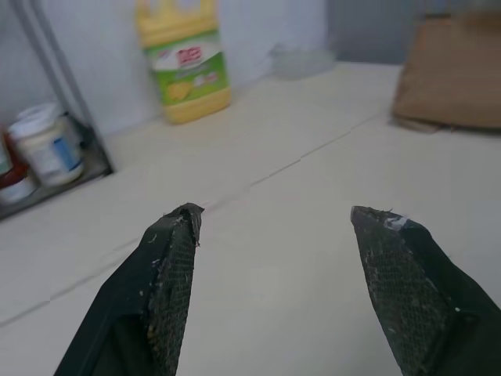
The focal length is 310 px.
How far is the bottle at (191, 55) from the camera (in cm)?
56.1
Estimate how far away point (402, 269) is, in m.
0.07
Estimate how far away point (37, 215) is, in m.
0.40
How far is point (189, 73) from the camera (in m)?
0.55
